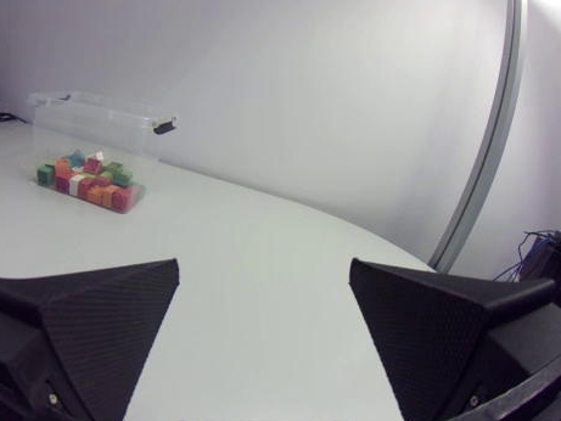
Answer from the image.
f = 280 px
From this vantage point, how far off is point x=388, y=205, in millimeters? Just the number. 861
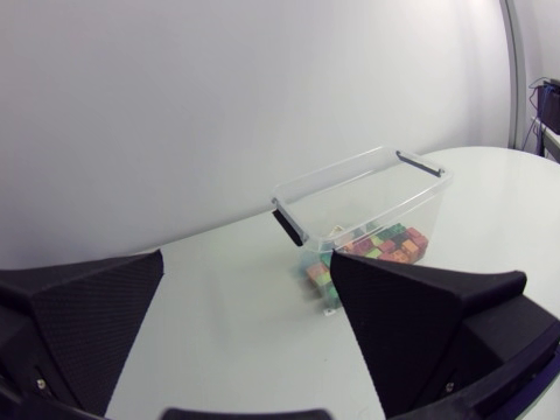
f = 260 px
From this vantage point, how far off is point x=77, y=71, in millimeters? Just the number. 417
